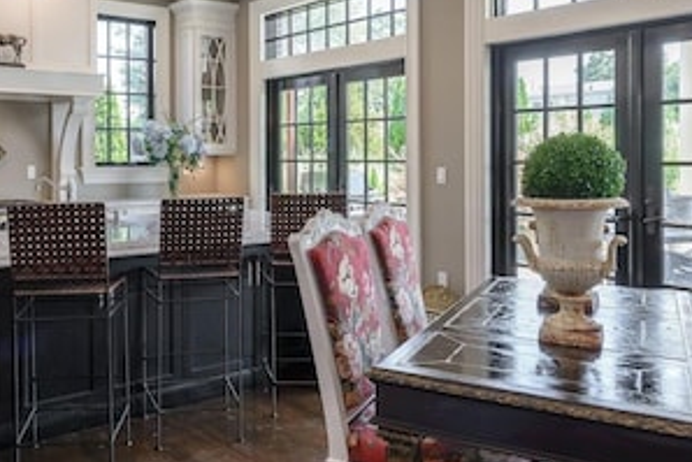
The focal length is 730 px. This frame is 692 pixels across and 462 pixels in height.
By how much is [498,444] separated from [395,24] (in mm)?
4452

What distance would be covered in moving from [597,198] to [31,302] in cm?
222

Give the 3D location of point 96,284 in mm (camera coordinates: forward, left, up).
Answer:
(2896, 1030, -221)

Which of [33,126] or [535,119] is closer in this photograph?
[535,119]

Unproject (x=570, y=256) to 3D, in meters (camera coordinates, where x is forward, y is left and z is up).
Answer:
(1.99, -0.55, -0.06)

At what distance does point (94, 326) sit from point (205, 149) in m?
3.54

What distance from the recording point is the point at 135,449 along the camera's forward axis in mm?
3262

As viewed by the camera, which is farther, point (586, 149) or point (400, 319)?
point (400, 319)

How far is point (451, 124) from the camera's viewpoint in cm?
520

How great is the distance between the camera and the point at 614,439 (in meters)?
1.56

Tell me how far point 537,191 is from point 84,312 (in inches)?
86.2

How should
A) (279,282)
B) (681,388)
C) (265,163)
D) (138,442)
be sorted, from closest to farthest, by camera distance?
(681,388) < (138,442) < (279,282) < (265,163)

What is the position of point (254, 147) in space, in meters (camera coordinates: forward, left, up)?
(6.95, 0.90, 0.82)

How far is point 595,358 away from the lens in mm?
1891

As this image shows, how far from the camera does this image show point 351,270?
2333mm

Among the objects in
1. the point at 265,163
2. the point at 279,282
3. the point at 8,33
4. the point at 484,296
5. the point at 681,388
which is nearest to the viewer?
the point at 681,388

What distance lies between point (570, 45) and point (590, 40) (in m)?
0.13

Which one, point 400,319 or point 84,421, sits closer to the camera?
point 400,319

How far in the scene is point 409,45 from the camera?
5404 mm

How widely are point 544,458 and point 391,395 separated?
1.08 ft

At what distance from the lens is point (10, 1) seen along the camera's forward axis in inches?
211

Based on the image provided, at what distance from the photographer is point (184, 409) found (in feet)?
12.5

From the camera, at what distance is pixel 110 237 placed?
349 cm
